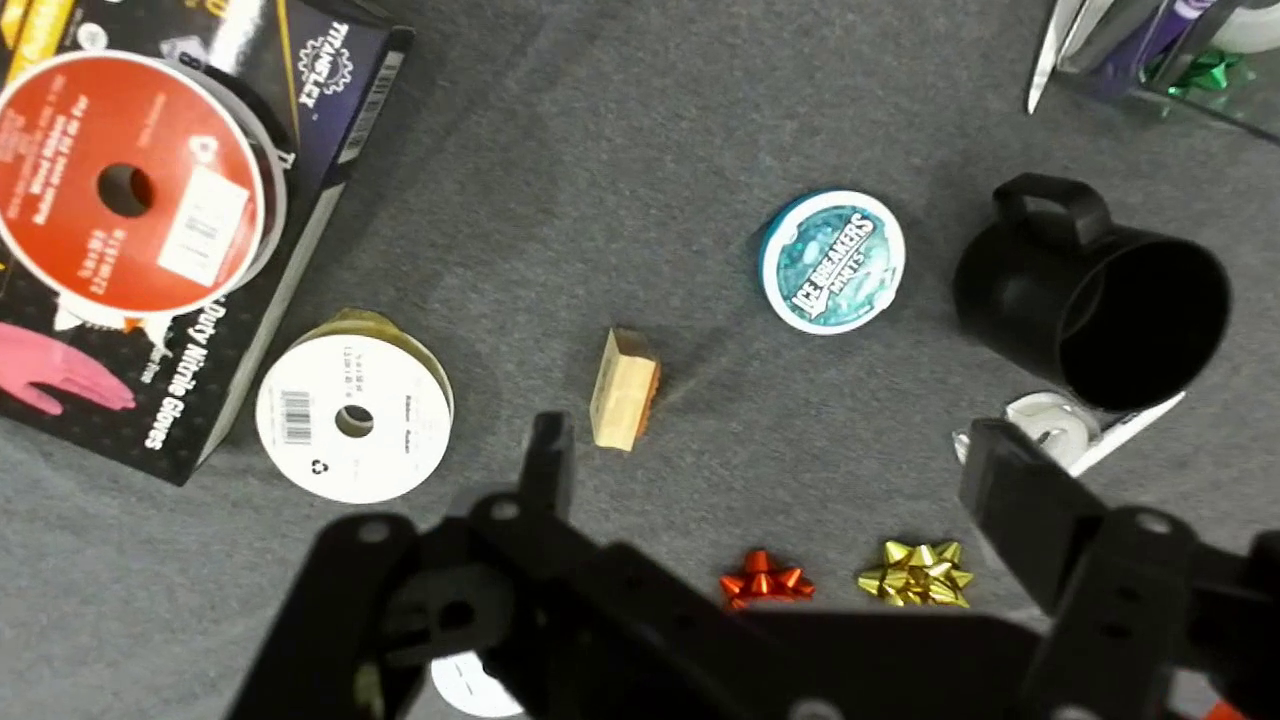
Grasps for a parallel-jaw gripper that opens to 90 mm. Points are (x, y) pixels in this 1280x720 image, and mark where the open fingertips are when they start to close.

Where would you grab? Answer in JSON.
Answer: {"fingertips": [[1025, 379], [1167, 232]]}

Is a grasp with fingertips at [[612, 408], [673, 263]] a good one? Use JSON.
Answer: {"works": false, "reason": "finger_hits_object"}

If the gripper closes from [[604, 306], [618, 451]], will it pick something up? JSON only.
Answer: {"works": true}

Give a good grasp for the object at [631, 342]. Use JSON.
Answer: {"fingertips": [[582, 373], [663, 389]]}

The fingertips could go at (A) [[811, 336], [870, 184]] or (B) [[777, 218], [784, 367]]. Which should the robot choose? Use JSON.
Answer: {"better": "A", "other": "finger_hits_object"}

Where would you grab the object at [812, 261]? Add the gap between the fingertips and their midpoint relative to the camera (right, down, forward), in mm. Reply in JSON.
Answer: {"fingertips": [[777, 326], [873, 186]], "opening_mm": 90, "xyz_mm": [102, -58, 404]}

